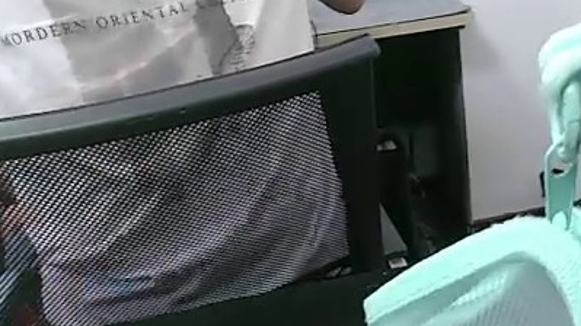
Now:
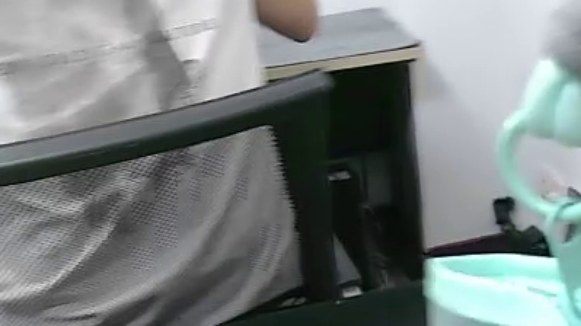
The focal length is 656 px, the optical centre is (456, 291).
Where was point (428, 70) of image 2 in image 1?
[478, 37]
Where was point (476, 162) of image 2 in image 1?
[525, 133]
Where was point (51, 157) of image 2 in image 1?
[104, 123]
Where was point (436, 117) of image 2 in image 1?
[485, 86]
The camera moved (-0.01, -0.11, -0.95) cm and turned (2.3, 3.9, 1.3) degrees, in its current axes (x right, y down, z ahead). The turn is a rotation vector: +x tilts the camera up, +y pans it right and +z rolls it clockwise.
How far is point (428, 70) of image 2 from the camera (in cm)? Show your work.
Same point in image 1: (478, 37)
Lens distortion: small
Without the rotation = (478, 37) rotated by (-2.3, -3.9, -1.3) degrees = (428, 67)
Disparity in y = 67 - 70 = -3 px, too small to triangulate
Depth by eye ≈ 158.2 cm
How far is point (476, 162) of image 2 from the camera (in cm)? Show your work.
Same point in image 1: (525, 133)
Lens distortion: small
Without the rotation = (525, 133) rotated by (-2.3, -3.9, -1.3) degrees = (476, 160)
Disparity in y = 160 - 162 = -2 px, too small to triangulate
Depth by eye ≈ 168.0 cm
